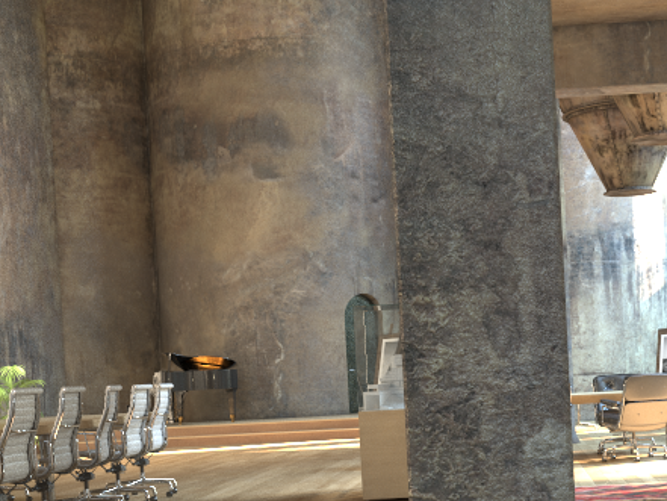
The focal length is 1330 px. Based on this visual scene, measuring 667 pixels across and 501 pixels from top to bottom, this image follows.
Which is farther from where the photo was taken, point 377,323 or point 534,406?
point 377,323

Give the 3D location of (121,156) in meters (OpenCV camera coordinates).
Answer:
(-4.08, -1.77, 26.87)

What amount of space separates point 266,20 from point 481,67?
73.3 feet

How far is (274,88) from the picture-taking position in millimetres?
25448

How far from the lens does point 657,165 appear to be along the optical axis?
2021 cm

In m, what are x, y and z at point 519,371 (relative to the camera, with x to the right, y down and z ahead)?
(0.50, 0.32, 3.52)

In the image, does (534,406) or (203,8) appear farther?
(203,8)

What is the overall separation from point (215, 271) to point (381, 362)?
27.3 meters

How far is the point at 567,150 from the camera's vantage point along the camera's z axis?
2460 cm

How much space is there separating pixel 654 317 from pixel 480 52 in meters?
21.8

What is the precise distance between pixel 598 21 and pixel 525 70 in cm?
794

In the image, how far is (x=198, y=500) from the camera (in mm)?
11507

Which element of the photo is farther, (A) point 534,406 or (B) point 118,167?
(B) point 118,167

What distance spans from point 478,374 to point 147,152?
24.4 metres

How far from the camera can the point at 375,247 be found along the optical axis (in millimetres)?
25862

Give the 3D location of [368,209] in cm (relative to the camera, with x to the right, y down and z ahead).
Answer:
(69, -76, 2584)

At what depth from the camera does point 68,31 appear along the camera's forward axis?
2652 cm

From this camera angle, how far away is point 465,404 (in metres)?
3.53

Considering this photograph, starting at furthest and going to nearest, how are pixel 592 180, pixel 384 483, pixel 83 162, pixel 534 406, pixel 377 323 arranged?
pixel 377 323, pixel 83 162, pixel 592 180, pixel 384 483, pixel 534 406

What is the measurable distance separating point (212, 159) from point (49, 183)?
3.06 meters

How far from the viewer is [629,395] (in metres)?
13.0

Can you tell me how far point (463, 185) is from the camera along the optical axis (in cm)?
359

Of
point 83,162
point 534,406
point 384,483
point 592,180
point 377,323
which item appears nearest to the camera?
point 534,406
